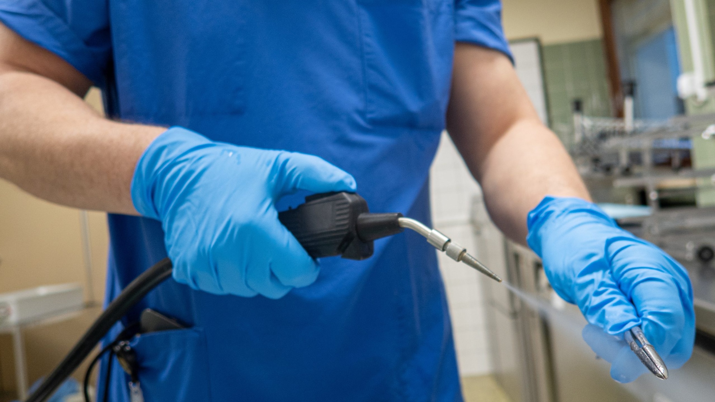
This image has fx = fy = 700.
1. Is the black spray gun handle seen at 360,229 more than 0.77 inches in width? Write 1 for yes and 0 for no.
1
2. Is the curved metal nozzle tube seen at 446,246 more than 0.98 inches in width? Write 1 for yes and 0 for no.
0
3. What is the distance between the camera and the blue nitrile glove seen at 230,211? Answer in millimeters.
561 millimeters, roughly.
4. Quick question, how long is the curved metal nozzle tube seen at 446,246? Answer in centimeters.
It comes to about 8.6 centimeters.
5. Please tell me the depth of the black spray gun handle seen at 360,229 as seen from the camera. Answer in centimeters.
Roughly 53.6 centimeters from the viewpoint.
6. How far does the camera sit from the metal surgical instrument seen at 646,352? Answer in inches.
I'd estimate 17.3 inches.
